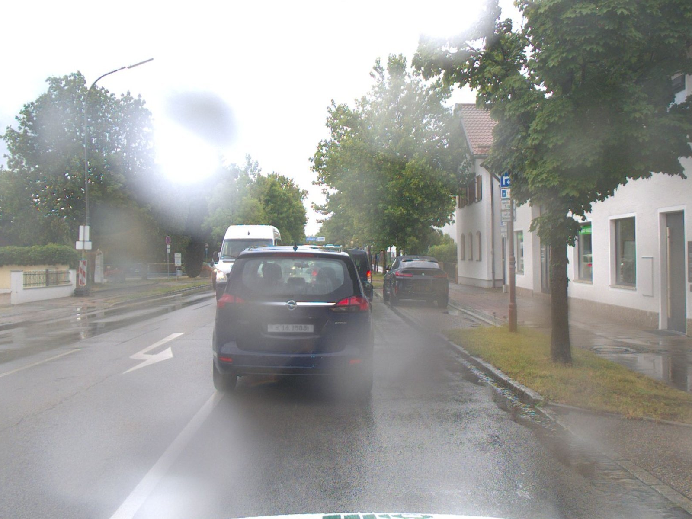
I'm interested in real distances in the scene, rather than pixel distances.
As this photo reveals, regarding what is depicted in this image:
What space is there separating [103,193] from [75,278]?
25.2ft

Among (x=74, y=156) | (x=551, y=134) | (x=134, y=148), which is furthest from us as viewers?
(x=134, y=148)

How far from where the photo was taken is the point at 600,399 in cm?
741

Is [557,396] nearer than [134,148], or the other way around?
[557,396]

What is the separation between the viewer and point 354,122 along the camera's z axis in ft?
116

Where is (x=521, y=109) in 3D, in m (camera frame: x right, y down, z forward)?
(2.20, -1.78, 8.73)

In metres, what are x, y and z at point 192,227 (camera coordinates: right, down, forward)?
(-13.16, -2.59, 59.67)

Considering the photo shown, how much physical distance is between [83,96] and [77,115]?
112cm

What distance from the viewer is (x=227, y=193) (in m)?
55.8

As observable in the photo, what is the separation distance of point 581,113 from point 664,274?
6957 mm

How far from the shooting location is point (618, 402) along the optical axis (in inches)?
286

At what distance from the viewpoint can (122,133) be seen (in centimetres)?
4086

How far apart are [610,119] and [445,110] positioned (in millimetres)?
27570

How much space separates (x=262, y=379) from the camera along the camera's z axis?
7.08 metres

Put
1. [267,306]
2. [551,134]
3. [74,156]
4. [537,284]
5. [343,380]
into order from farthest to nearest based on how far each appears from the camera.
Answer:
1. [74,156]
2. [537,284]
3. [551,134]
4. [343,380]
5. [267,306]

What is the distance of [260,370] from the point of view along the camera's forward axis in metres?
7.05

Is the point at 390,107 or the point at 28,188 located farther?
the point at 390,107

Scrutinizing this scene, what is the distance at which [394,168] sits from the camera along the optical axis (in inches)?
1399

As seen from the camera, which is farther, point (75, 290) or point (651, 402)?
point (75, 290)

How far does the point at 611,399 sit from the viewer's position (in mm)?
7369

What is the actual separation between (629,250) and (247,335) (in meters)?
13.3

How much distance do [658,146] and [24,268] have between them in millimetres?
28153

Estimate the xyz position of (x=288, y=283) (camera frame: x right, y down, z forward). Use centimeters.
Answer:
(-59, 23, 713)
